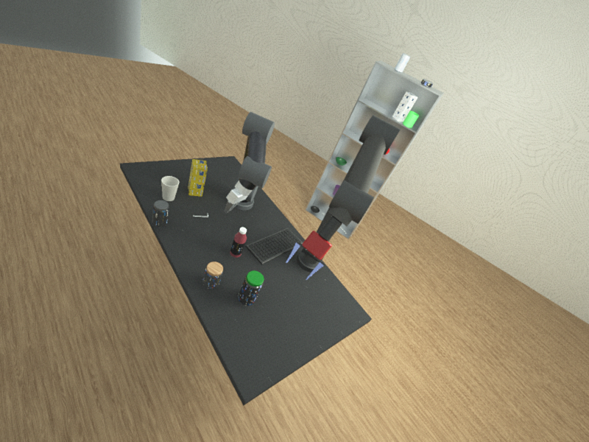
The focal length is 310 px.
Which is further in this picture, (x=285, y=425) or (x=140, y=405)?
(x=285, y=425)

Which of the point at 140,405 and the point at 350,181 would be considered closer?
the point at 350,181

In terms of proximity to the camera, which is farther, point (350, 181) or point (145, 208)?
point (145, 208)

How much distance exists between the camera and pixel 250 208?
1744 millimetres

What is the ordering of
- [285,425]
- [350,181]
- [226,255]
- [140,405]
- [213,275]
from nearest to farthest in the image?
[350,181] < [213,275] < [226,255] < [140,405] < [285,425]

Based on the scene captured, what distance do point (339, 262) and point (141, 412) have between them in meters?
1.882

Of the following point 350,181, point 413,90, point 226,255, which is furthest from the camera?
point 413,90

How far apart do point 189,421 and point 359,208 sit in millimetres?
1464

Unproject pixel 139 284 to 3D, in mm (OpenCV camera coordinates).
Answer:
(-1032, 424, 2053)

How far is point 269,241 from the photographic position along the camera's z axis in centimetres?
158.6

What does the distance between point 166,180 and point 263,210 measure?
536 mm

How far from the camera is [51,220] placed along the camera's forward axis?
7.156 feet

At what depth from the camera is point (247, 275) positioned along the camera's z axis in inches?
47.66

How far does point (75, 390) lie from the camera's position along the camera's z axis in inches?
60.28

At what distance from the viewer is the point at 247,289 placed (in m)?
1.217

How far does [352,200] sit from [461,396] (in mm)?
2166

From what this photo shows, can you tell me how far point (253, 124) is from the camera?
1311 millimetres

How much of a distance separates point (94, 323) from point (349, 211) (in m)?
1.687

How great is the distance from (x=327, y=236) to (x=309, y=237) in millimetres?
59

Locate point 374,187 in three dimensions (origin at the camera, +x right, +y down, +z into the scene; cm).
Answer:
(74.4, -31.2, 287.1)

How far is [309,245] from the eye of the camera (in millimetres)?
986

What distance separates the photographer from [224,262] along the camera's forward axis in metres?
1.409

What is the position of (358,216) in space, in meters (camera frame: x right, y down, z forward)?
(0.195, -0.012, 0.943)
